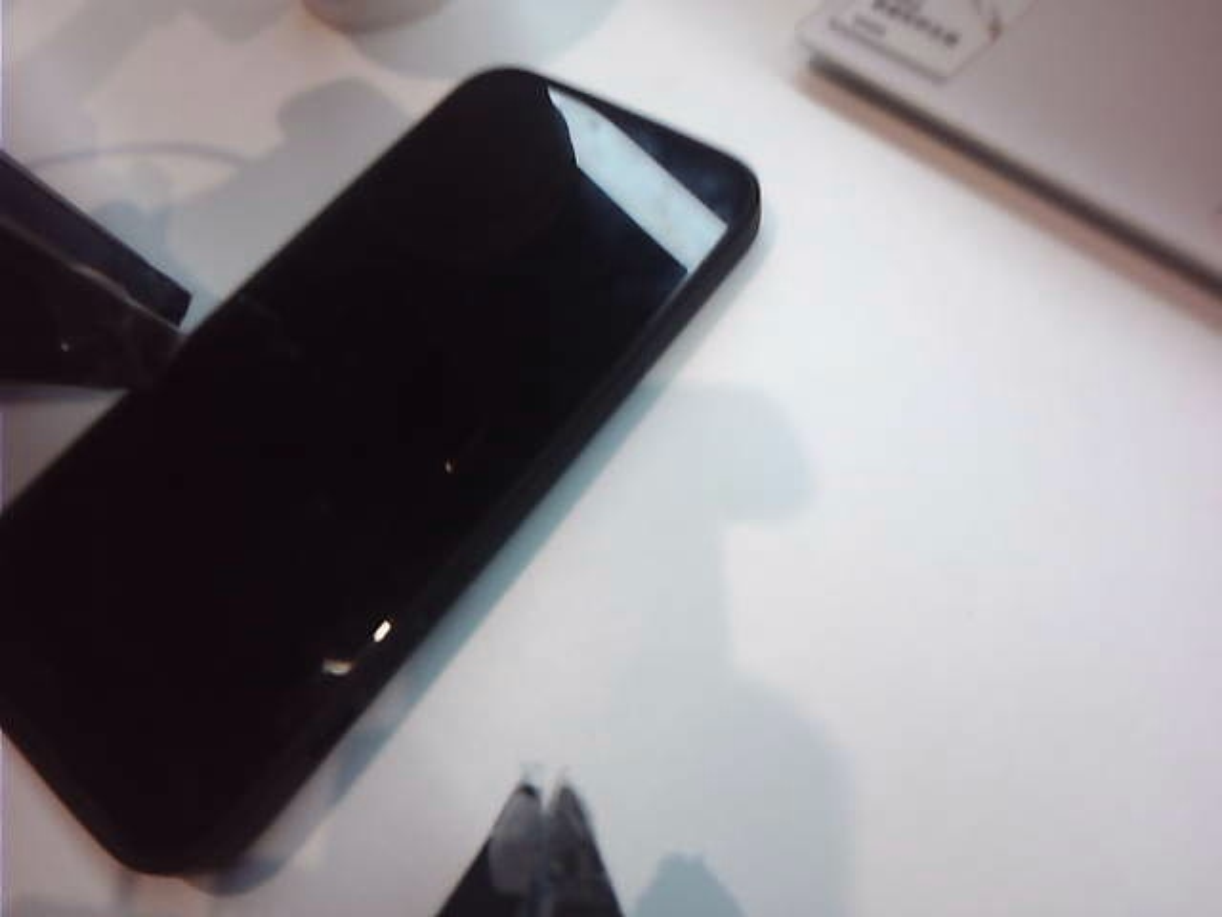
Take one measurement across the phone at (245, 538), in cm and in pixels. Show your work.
Physical size ≈ 16.2 cm
Edges: (45, 780), (608, 103)
Size in pixels = √((608 − 45)² + (780 − 103)²) = 881 px
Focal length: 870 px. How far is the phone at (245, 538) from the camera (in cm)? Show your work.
Depth = focal length × physical size / size in pixels = 870 × 16.2 / 881 = 16.0 cm
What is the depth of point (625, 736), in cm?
13.6
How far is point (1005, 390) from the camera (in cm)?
15.2
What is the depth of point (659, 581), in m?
0.146
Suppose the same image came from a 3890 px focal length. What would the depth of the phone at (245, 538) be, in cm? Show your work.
Depth = focal length × physical size / size in pixels = 3890 × 16.2 / 881 = 71.5 cm
